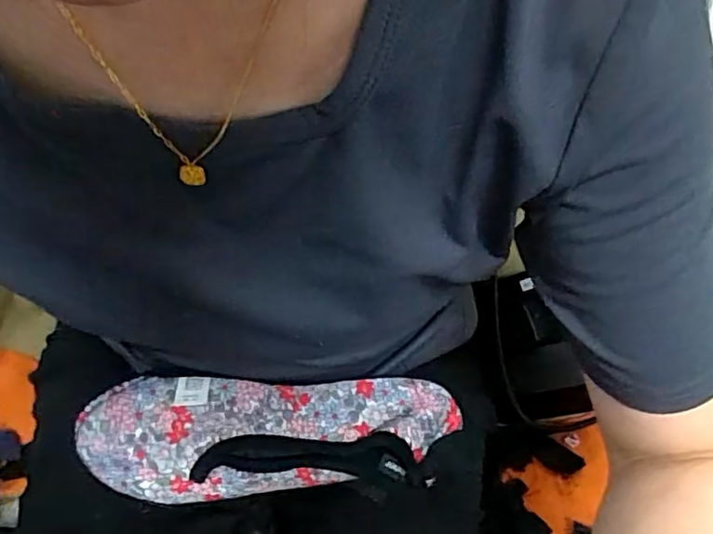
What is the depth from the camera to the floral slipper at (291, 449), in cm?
38.5
